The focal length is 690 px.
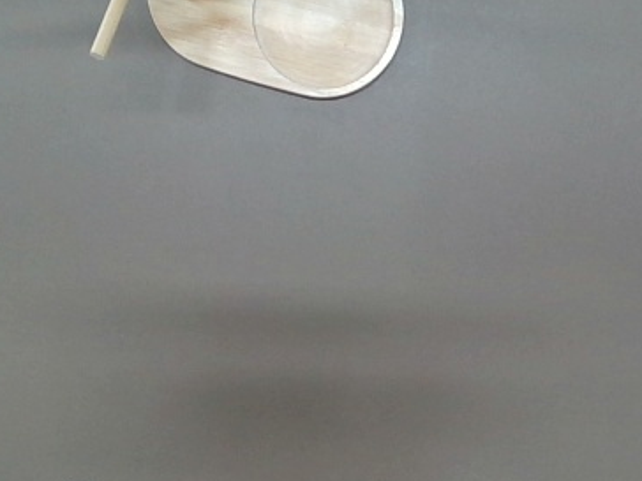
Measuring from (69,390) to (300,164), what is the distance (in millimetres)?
301

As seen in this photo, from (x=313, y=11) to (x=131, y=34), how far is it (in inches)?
6.28

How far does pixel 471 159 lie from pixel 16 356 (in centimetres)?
45.4

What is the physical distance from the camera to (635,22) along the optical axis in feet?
1.910

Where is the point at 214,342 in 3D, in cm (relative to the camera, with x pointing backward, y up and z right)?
(-63.2, -9.4, -9.7)

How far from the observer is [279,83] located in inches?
23.39

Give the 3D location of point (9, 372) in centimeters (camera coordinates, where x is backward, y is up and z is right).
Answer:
(-64.3, -12.3, -28.8)

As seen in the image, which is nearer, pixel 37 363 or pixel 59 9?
pixel 59 9

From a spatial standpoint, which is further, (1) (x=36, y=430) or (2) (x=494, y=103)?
(1) (x=36, y=430)

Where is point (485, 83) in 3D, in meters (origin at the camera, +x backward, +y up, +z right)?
(-0.594, 0.138, 0.145)

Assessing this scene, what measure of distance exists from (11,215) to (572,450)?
1.839ft

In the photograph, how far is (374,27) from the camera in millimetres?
582

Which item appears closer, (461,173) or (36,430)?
(461,173)

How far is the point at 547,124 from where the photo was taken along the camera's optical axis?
59.6cm

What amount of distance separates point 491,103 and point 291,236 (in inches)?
8.36

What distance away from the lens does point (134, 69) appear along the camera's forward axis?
60.4 cm

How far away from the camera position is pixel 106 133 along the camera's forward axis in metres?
0.612

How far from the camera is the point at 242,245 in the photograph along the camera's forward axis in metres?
0.620

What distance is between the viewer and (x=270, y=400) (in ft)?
2.091

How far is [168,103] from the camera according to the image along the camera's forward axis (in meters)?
0.607

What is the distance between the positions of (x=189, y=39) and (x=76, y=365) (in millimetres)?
314
